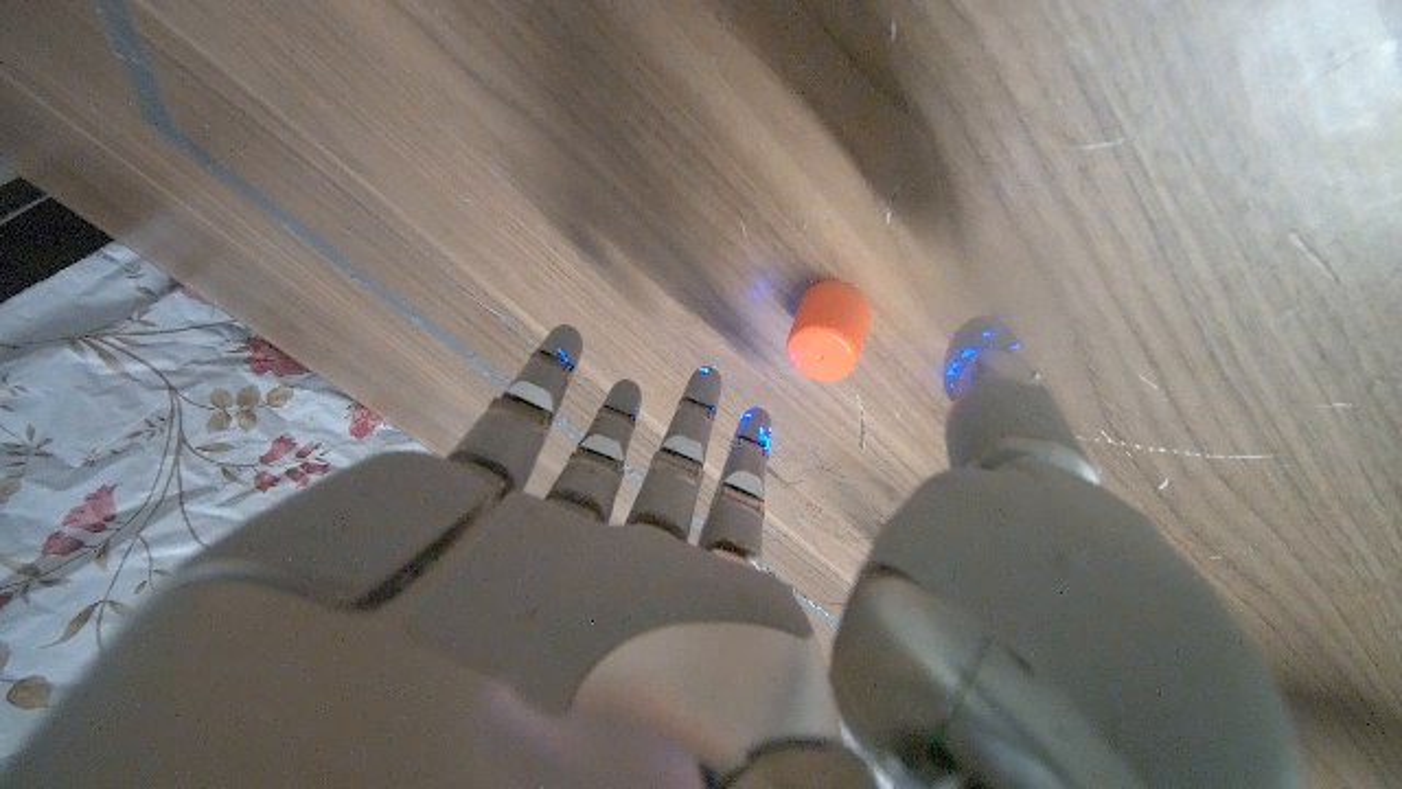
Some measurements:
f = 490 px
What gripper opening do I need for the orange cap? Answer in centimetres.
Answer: 2.4 cm
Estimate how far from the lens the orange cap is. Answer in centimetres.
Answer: 17.0 cm
